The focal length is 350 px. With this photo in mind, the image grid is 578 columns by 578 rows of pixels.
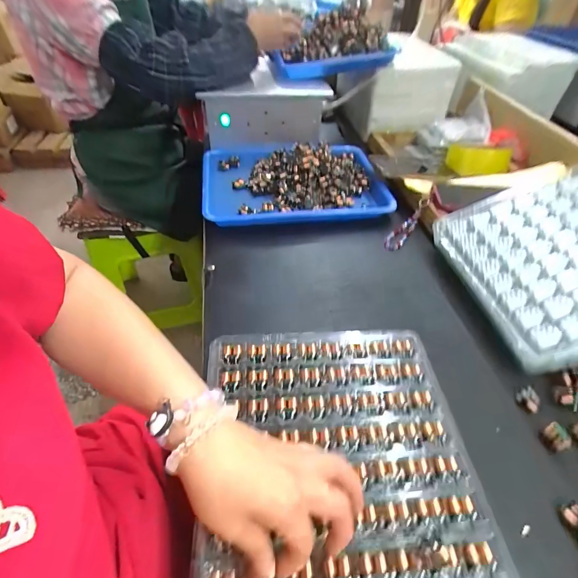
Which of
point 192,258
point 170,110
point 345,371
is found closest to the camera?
point 345,371

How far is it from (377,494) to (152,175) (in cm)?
83.3

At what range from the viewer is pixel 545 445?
1.140 ft

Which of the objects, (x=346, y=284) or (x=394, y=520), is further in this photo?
(x=346, y=284)

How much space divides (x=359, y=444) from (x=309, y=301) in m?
0.20

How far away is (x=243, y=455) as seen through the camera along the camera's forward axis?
0.757ft

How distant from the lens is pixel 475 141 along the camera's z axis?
72.8 cm

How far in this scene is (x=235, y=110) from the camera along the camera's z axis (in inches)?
27.09

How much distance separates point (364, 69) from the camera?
69.3 cm

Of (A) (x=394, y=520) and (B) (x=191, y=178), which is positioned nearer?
(A) (x=394, y=520)

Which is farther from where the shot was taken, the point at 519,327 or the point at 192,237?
the point at 192,237

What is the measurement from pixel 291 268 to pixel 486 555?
37.3 cm

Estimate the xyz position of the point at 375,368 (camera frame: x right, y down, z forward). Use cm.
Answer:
(9.3, 8.6, 37.2)

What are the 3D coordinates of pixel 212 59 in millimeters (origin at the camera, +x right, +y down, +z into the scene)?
(-141, -425, 639)

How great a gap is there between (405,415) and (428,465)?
0.150 ft

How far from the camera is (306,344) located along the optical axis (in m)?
0.39

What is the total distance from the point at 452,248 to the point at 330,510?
38.8 centimetres

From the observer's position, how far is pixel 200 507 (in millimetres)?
214

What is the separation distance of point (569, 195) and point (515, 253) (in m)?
0.12

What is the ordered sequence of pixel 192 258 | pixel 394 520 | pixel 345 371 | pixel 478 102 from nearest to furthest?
1. pixel 394 520
2. pixel 345 371
3. pixel 478 102
4. pixel 192 258

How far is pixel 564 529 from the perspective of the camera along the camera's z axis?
304mm

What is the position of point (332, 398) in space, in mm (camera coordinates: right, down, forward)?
(44, 110, 347)

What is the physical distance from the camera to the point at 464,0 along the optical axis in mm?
1454
